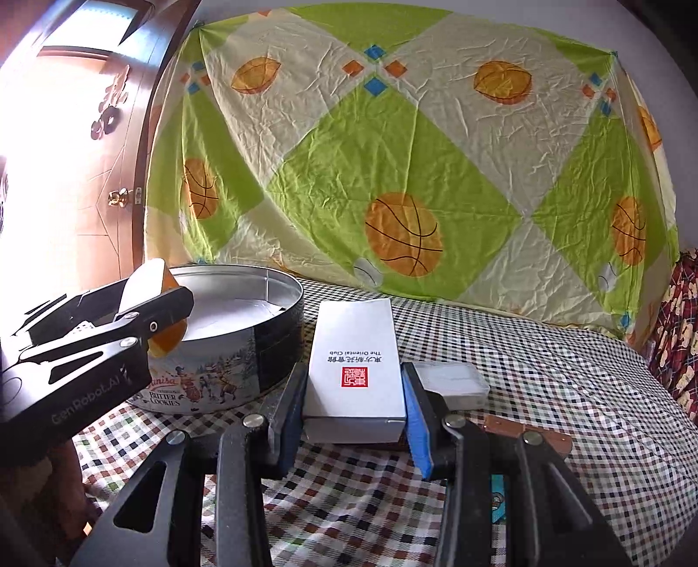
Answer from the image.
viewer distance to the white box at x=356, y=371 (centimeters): 11.1
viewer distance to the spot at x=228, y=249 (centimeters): 59.6
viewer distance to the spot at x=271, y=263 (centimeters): 59.9
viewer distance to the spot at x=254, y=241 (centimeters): 58.7
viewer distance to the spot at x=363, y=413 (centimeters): 9.4
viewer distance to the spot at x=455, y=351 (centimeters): 34.2
